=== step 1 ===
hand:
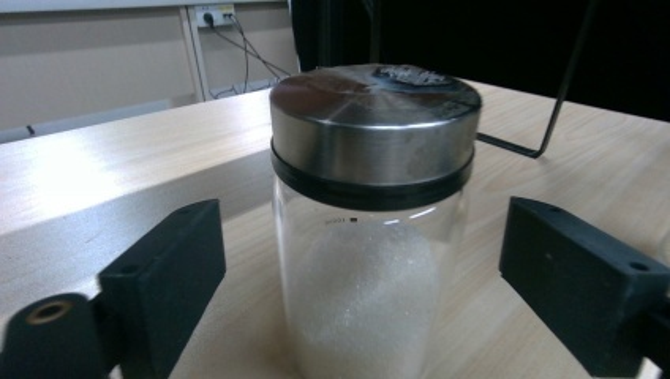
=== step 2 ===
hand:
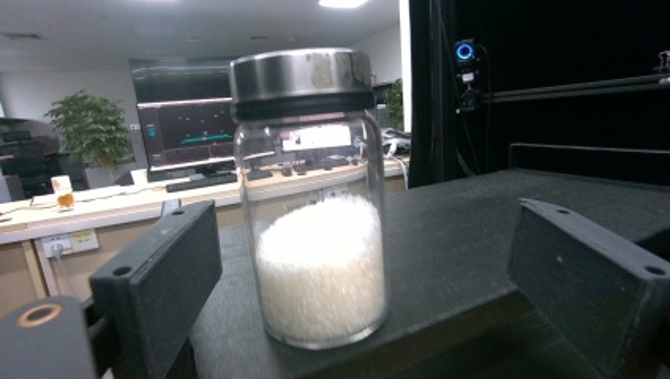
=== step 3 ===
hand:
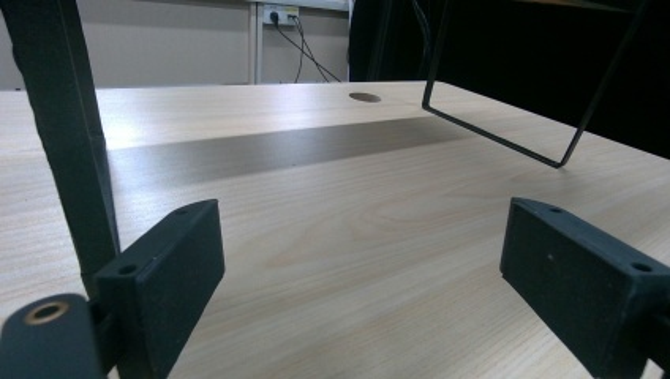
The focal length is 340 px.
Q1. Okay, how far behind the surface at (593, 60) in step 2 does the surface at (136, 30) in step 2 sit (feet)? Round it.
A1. 12

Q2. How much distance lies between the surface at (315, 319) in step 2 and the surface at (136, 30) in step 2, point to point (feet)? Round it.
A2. 19

